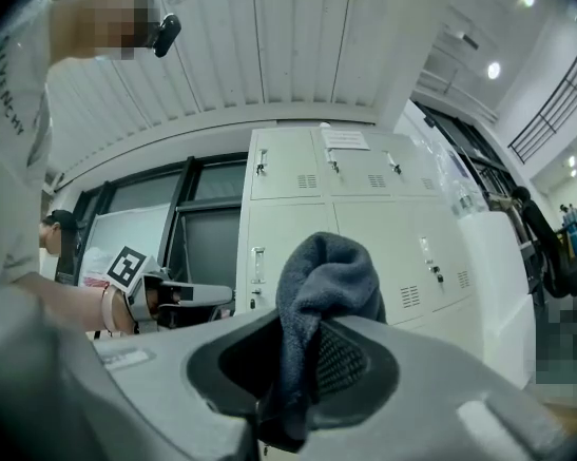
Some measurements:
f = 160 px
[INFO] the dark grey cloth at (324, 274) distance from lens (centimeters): 9.3
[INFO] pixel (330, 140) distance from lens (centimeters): 69.4
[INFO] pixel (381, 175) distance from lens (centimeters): 60.7
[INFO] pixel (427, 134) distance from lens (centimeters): 149.9
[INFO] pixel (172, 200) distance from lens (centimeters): 142.9
